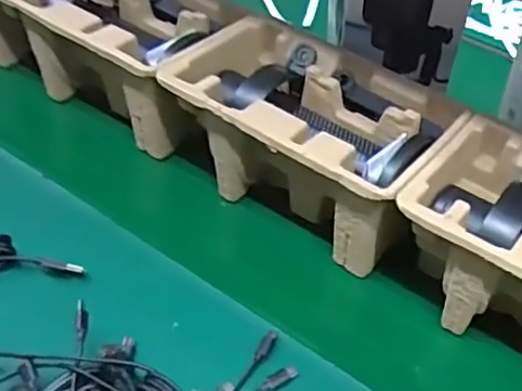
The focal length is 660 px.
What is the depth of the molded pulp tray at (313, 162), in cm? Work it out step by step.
Edge pixels: (159, 83), (403, 217)
Physical span ≈ 24.0 cm
Apparent span = √((403 − 159)² + (217 − 83)²) = 278 px
Distance = focal length × physical span / apparent span = 660 × 24.0 / 278 = 57.0 cm
